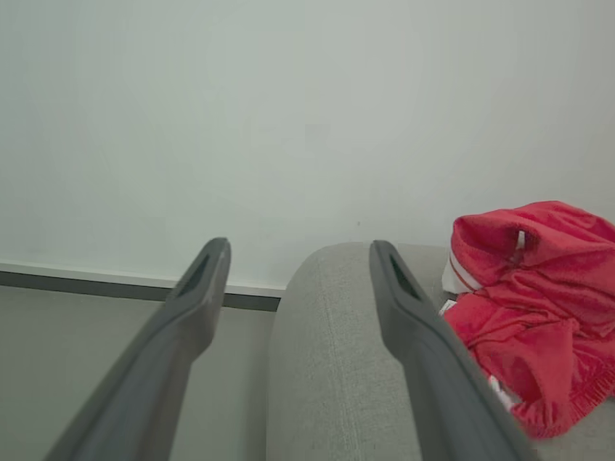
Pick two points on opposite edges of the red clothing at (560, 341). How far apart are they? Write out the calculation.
True size ≈ 17.7 cm
Opposite edges: (535, 203), (575, 422)
Size in the image = √((575 - 535)² + (422 - 203)²) = 223 px
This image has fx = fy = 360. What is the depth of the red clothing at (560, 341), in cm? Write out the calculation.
Depth = focal length · true size / size in the image = 360 · 17.7 / 223 = 28.6 cm
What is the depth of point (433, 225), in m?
0.776
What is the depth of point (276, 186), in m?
0.716
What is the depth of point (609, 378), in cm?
25.5
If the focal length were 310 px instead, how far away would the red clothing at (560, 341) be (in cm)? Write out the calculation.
Depth = focal length · true size / size in the image = 310 · 17.7 / 223 = 24.6 cm
